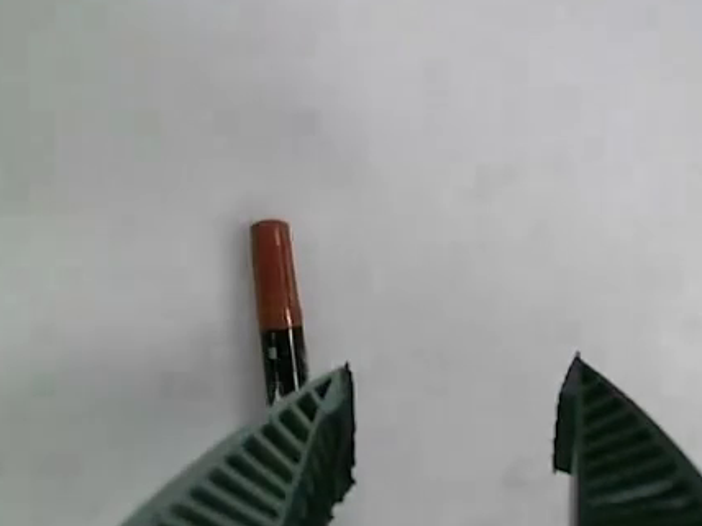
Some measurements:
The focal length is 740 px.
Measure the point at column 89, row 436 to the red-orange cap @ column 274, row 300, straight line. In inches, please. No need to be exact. ~2 inches
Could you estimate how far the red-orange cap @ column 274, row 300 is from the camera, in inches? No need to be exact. ~7 inches
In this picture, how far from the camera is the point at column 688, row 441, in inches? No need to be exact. ~8 inches
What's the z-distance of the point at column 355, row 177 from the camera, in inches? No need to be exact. ~8 inches
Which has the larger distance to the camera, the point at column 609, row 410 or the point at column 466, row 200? the point at column 466, row 200
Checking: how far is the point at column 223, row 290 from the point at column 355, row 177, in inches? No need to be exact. ~2 inches
